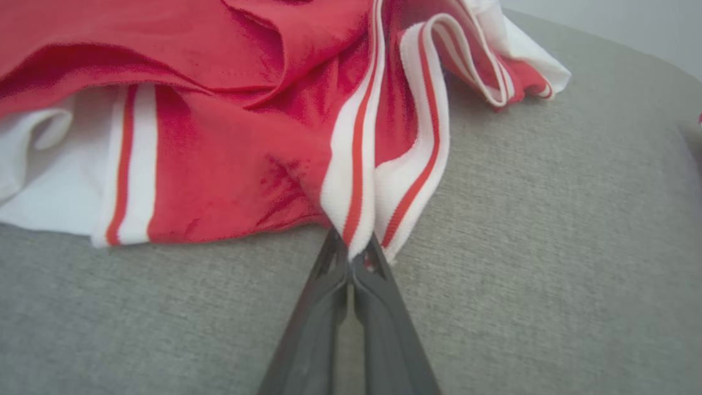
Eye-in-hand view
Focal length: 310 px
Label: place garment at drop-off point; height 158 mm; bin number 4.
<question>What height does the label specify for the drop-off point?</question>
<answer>158 mm</answer>
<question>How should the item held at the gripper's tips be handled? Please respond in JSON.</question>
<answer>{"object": "fabric", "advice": "Keep a firm hold on the edge, lift slowly and avoid pulling sharply, so that the fabric does not stretch or slip."}</answer>
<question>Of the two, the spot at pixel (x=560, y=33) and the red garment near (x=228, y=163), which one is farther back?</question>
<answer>spot at pixel (x=560, y=33)</answer>
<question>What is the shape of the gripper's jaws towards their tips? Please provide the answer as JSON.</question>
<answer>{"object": "gripper jaws", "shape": "tapered, narrowing towards the tips"}</answer>
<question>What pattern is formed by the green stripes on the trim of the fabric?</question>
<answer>The stripes are red, not green.</answer>
